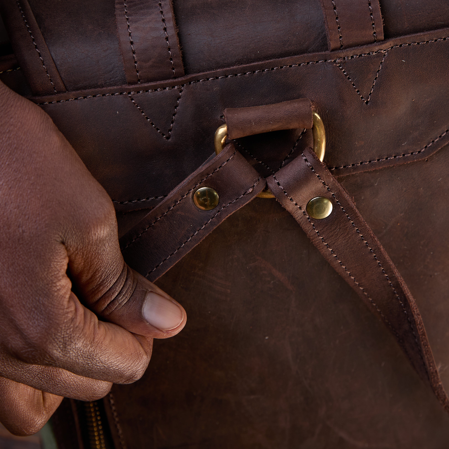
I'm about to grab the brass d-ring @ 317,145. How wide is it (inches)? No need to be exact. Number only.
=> 2
